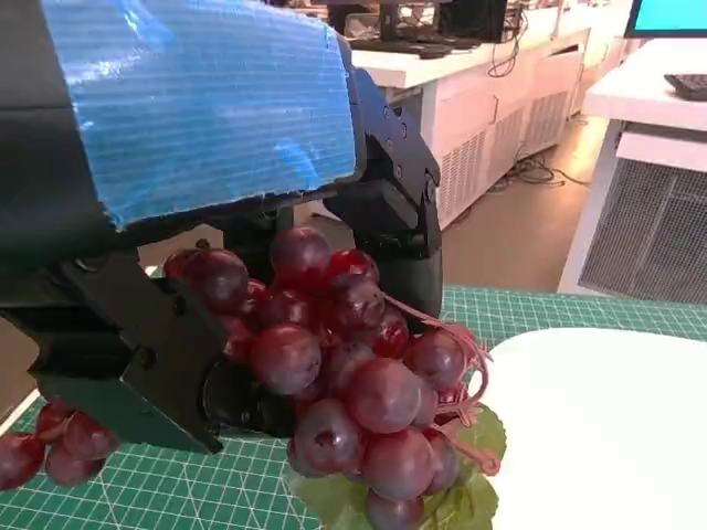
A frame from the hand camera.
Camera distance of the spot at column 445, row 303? Approximately 38.8 centimetres.
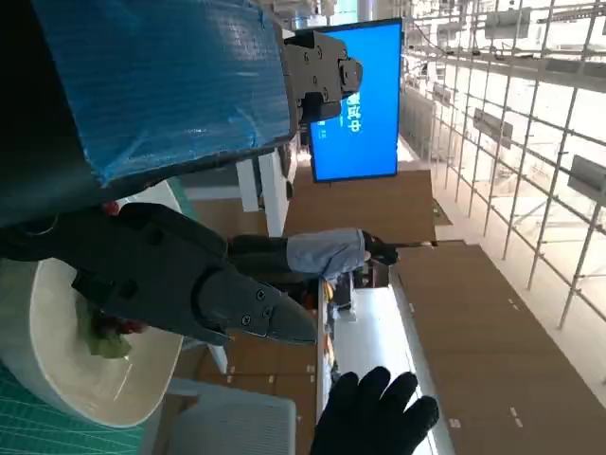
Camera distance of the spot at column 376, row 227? Approximately 348.0 centimetres.
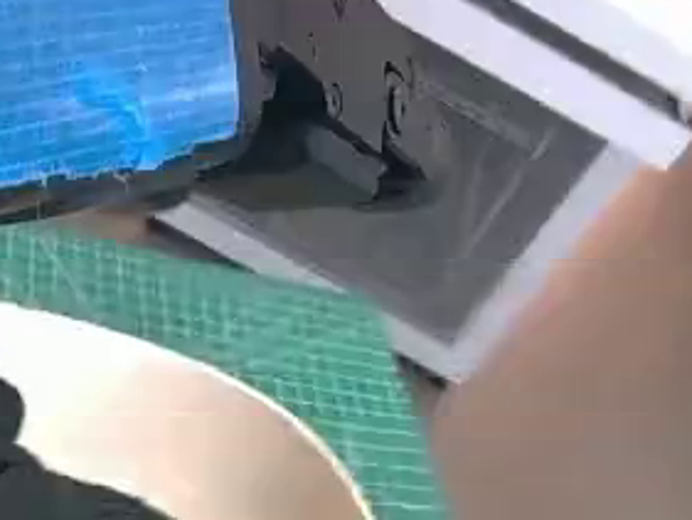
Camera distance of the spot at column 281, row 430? Approximately 31.8 centimetres.
